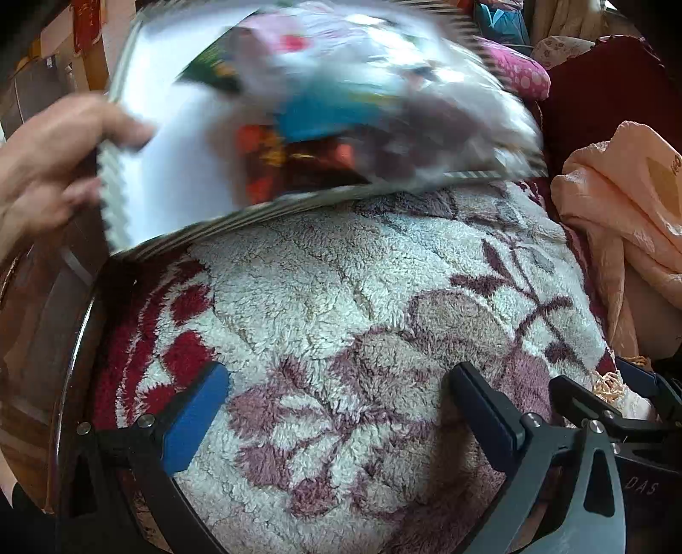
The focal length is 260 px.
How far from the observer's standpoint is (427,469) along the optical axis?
7.8 cm

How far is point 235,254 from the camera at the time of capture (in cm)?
14.5

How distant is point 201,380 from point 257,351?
0.099 ft

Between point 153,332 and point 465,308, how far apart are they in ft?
0.559

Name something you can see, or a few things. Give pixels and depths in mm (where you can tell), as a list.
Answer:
- white tray [170,170]
- dark red cushion [605,93]
- fluffy floral blanket [341,320]: 118 mm

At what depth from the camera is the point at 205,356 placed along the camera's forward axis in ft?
0.359

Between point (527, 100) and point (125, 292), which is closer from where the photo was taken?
point (125, 292)

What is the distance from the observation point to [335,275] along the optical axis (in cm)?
13.3

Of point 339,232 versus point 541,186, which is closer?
point 339,232

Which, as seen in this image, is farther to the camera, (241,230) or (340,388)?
(241,230)

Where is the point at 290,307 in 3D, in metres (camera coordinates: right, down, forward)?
(-0.024, 0.010, 0.123)

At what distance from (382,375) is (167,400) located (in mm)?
101

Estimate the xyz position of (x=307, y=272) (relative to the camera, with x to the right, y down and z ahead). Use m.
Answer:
(-0.017, -0.007, 0.135)

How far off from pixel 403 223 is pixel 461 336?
0.078 m

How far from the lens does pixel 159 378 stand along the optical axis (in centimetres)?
10.3

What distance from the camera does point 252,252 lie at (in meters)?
0.145

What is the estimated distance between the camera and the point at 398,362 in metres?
0.107

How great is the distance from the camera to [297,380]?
10.2 cm
